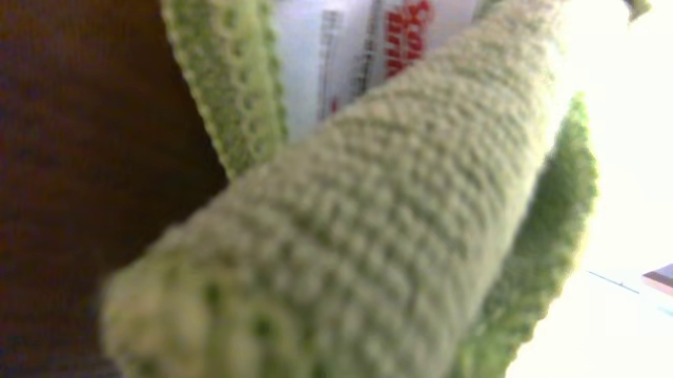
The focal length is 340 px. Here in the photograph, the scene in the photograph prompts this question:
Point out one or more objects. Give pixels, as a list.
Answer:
- green cloth [399,210]
- white label [347,53]

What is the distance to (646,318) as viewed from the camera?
1963mm

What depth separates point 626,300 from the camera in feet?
6.293
